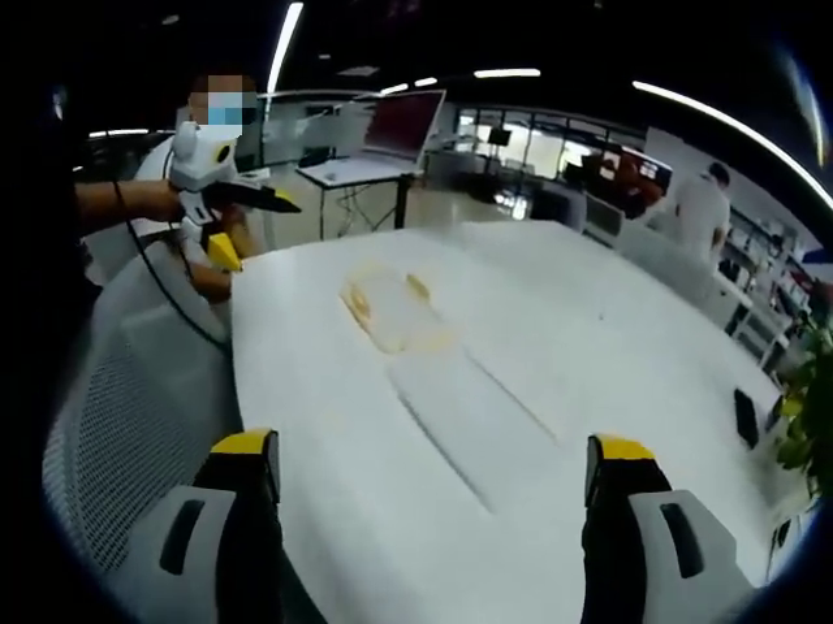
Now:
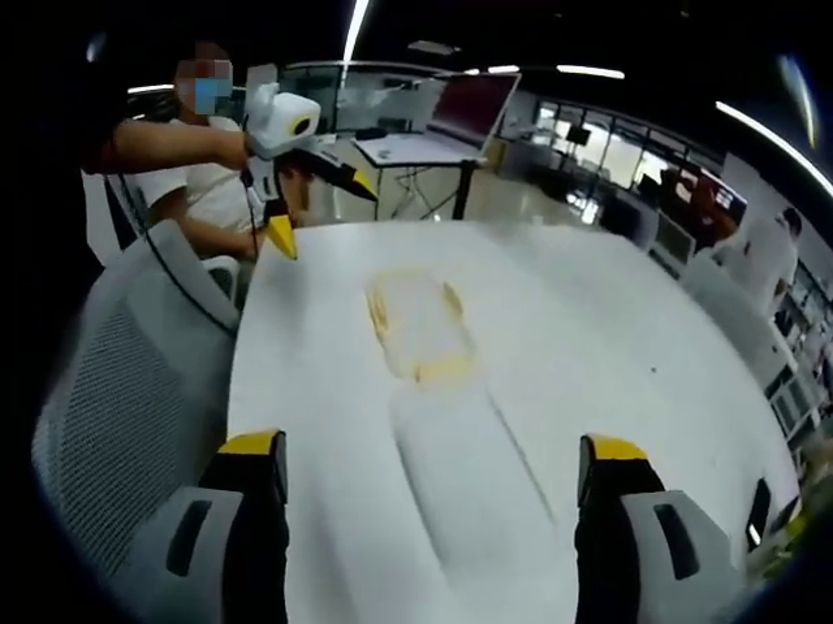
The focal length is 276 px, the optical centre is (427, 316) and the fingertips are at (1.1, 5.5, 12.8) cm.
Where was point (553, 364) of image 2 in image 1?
[517, 326]
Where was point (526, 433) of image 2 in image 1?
[513, 381]
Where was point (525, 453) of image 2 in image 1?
[516, 396]
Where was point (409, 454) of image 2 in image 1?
[417, 410]
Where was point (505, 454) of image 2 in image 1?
[499, 400]
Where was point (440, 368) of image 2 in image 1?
[422, 340]
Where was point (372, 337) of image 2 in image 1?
[356, 326]
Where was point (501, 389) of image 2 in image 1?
[479, 349]
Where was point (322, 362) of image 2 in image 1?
[316, 351]
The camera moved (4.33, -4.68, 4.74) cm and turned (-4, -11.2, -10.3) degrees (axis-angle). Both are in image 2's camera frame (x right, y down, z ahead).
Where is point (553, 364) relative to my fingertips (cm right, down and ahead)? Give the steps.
Match in image 1: (517, 326)
Lens distortion: too large to triangulate
Depth ≈ 32.6 cm
Right of the camera ≈ 16.2 cm
Down from the camera ≈ 6.3 cm
Offset = (right, down, depth) - fingertips = (16.2, 6.3, 32.6) - (1.1, 5.5, 12.8) = (15.1, 0.8, 19.8) cm
Between the fingers? no
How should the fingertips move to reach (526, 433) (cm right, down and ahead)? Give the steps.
Match in image 1: (513, 381)
Lens distortion: too large to triangulate
Depth ≈ 25.2 cm
Right of the camera ≈ 10.1 cm
Down from the camera ≈ 12.0 cm
Offset = (right, down, depth) - fingertips = (10.1, 12.0, 25.2) - (1.1, 5.5, 12.8) = (9.0, 6.5, 12.4) cm
Between the fingers? no
